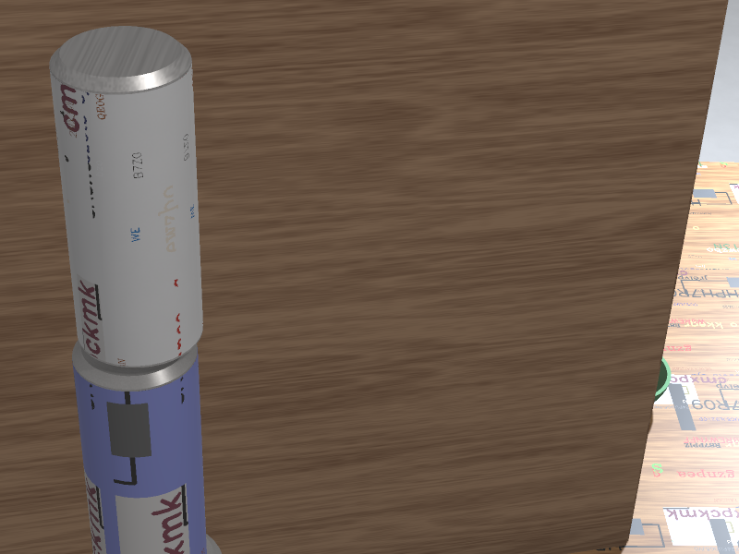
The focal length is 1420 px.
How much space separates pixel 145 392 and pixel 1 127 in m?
0.186

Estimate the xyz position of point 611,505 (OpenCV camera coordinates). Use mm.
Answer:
(162, 153, 947)

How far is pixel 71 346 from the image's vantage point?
2.558 ft

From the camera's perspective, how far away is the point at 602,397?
2.920ft

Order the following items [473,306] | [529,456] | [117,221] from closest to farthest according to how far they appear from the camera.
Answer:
[117,221] < [473,306] < [529,456]

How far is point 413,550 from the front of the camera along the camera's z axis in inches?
36.59

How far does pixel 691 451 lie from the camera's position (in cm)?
105.6

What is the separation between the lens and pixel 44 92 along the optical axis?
2.273 ft

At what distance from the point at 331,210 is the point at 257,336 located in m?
0.090

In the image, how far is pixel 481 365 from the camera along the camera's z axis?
85.3cm

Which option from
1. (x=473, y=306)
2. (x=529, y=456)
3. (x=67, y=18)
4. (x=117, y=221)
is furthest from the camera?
(x=529, y=456)

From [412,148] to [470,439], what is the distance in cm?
21.7

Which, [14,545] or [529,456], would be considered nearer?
[14,545]

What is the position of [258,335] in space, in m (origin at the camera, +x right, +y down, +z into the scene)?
(-0.063, 0.033, 0.804)

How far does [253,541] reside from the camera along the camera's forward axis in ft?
2.928

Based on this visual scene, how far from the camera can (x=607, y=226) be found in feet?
2.676

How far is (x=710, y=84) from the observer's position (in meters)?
0.777

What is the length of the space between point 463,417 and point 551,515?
0.379ft

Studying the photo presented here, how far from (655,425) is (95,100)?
0.671 metres

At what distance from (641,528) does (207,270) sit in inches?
15.51

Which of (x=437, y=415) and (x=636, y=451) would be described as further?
(x=636, y=451)

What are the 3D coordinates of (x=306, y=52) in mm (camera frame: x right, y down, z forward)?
(-32, -113, 712)

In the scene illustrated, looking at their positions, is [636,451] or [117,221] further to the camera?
[636,451]
